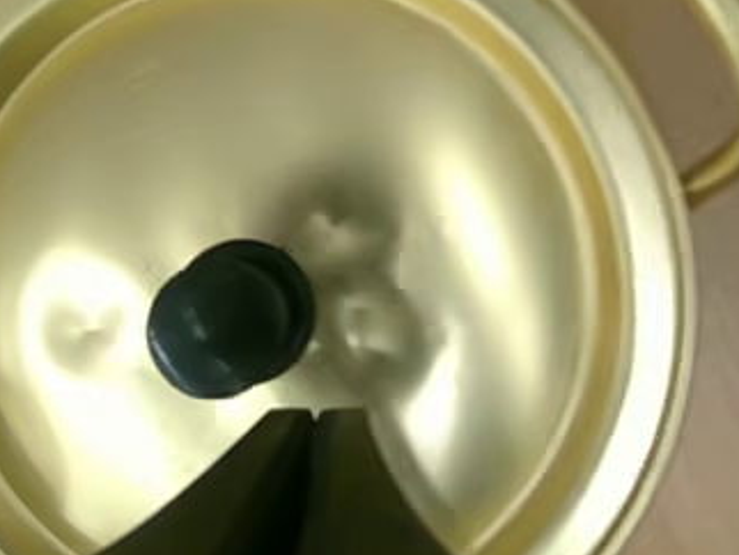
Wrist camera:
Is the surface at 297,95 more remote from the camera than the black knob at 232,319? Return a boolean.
True
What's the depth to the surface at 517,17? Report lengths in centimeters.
Roughly 16.8 centimeters
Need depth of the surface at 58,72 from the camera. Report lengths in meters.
Roughly 0.179 meters
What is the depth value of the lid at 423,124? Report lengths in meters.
Roughly 0.173 meters
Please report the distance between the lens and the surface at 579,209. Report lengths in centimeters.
Roughly 17.4 centimeters
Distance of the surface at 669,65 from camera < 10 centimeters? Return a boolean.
False
